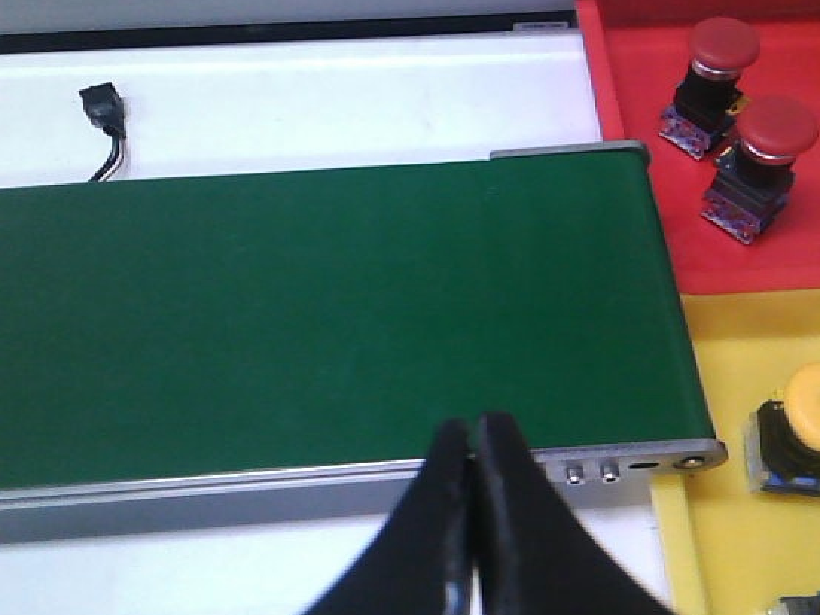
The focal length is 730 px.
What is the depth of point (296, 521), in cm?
33.8
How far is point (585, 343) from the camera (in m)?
0.307
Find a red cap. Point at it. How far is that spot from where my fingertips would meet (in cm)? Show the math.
Where the fingertips would meet: pixel (488, 475), depth ≈ 11.7 cm
Red cap: pixel (724, 45), depth ≈ 38.8 cm
Ahead = object depth − fingertip depth = 38.8 − 11.7 = 27.1 cm
Right of the fingertips ≈ 13.0 cm
Down from the fingertips ≈ -15.2 cm
Distance = √(ahead² + right² + down²) = √(27.1² + 13.0² + (-15.2)²) = 33.7 cm
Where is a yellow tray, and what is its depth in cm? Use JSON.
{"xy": [764, 545], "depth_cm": 32.5}
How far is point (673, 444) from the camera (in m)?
0.283
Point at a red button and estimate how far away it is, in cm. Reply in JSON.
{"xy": [774, 124], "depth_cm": 35.5}
